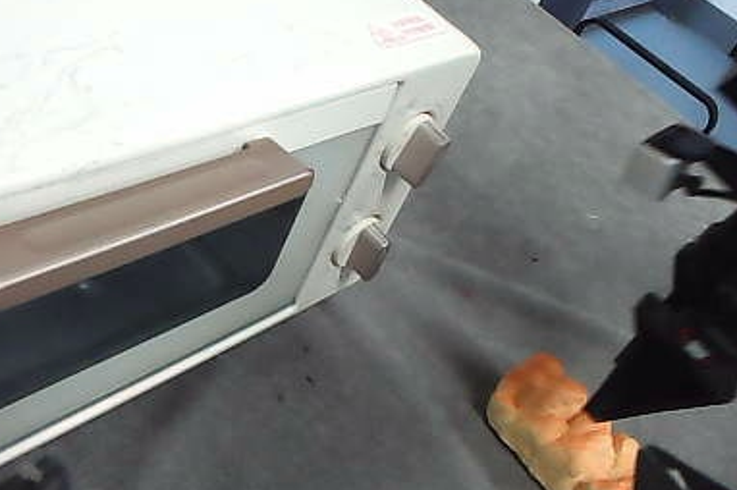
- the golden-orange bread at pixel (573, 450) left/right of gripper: right
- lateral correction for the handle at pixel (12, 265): left
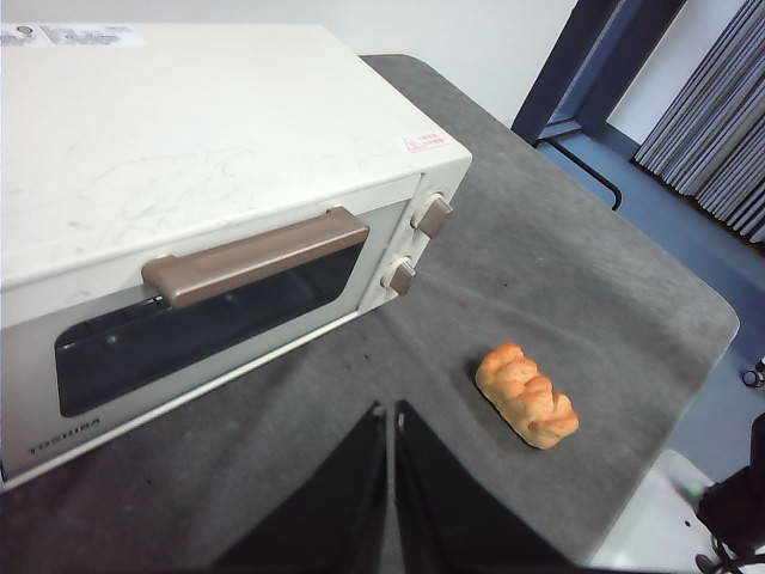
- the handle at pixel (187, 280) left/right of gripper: left
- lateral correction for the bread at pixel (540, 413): right
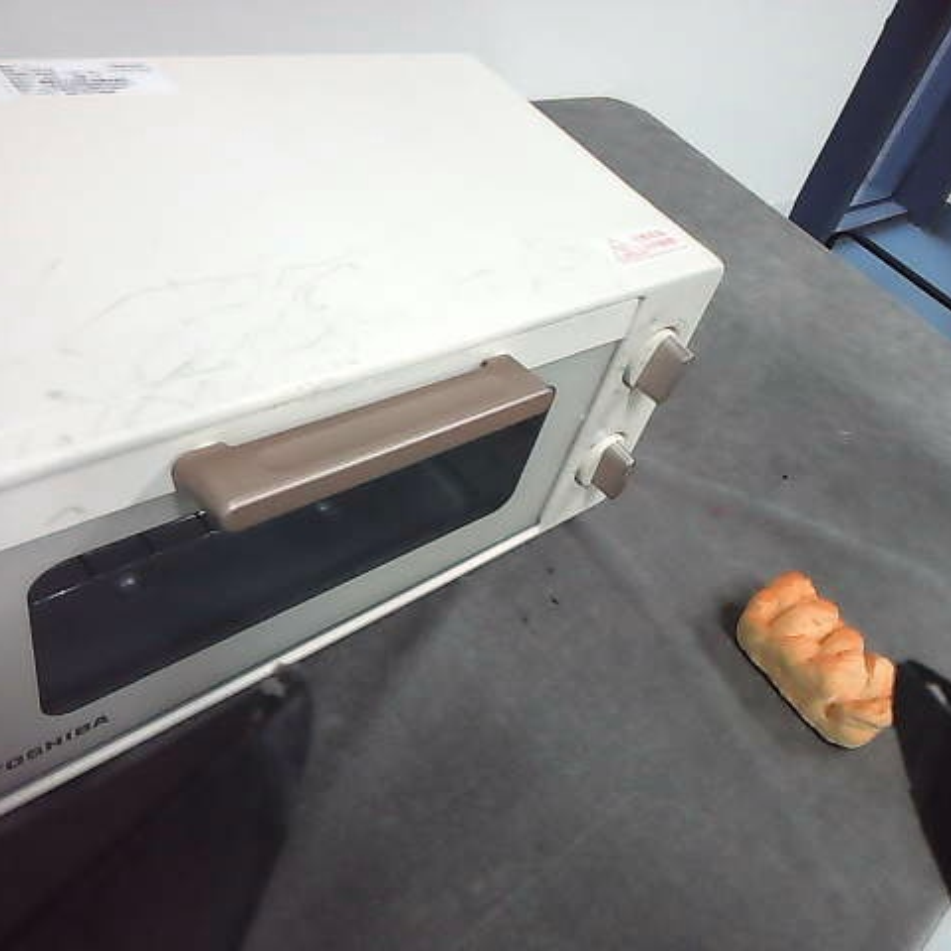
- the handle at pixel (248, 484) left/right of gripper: left
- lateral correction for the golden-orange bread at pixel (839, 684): right
